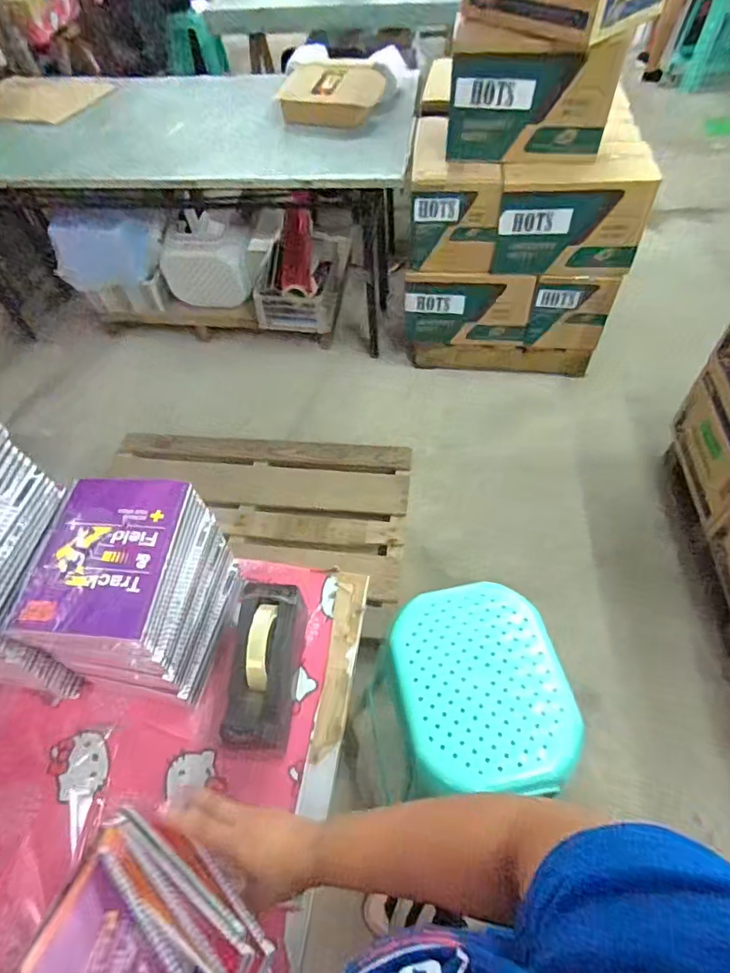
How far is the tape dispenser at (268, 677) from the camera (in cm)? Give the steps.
Opposite edges: (278, 585), (252, 750)
Real span ≈ 21.9 cm
Span in pixels = sqrt((278 - 252)^2 + (750 - 585)^2) = 167 px
Focal length ≈ 530 px
Depth = focal length * real span / span in pixels = 530 * 21.9 / 167 = 69.5 cm
